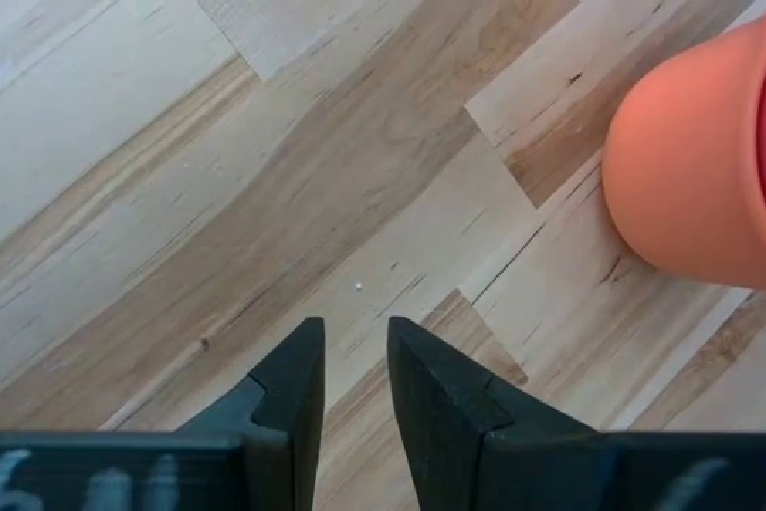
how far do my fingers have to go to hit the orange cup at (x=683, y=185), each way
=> Right 0.09 meters / up 0.03 meters / forward 0.03 meters.
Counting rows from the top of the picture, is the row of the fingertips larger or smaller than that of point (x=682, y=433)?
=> Smaller.
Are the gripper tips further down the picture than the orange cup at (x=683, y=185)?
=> Yes.
